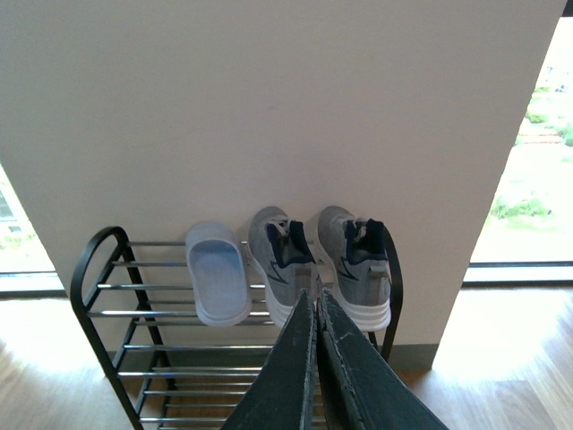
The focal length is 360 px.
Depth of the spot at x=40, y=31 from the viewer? approx. 492 millimetres
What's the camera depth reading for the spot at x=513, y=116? approx. 580 millimetres
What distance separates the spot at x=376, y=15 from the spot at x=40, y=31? approx. 467 millimetres
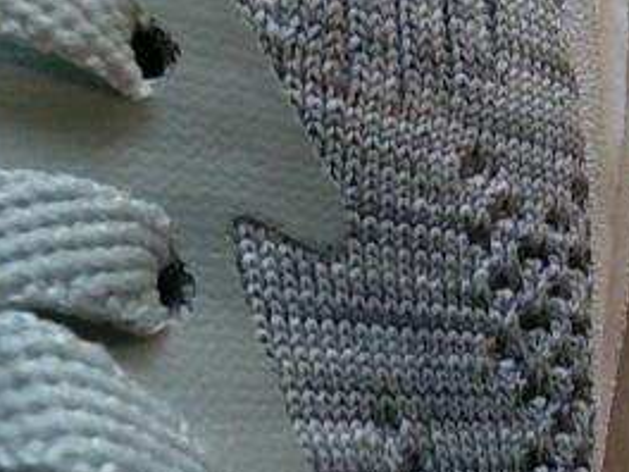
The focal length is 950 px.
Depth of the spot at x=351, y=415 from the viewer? approx. 71 millimetres
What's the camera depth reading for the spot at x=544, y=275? approx. 83 millimetres
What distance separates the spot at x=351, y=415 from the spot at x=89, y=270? approx. 21 millimetres
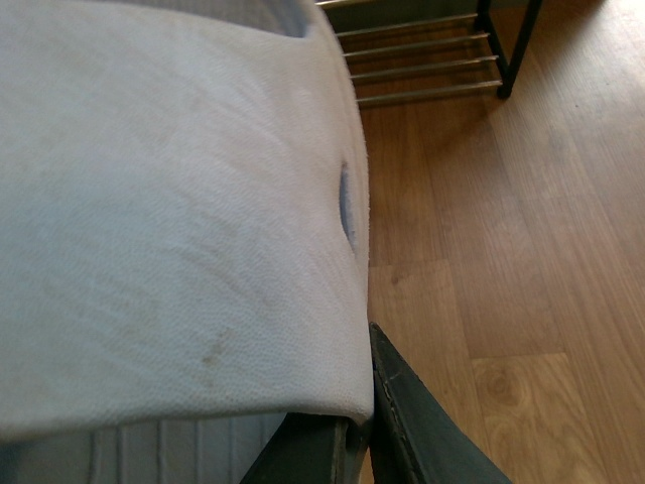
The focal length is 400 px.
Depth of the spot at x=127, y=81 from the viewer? approx. 63 millimetres
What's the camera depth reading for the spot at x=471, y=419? approx. 470 millimetres
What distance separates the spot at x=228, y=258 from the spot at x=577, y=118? approx. 733 millimetres
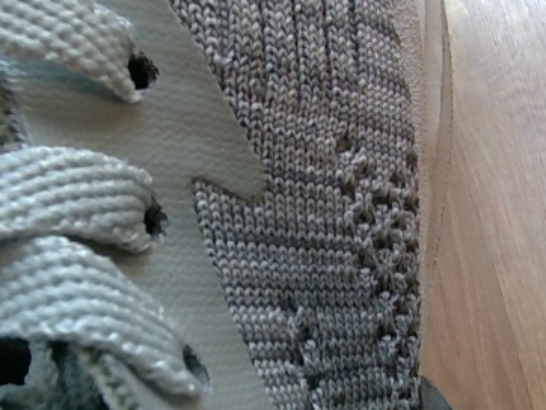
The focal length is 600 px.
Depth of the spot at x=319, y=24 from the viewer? approx. 83 millimetres
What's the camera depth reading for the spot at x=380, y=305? approx. 79 millimetres
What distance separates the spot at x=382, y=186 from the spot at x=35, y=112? approx. 44 millimetres
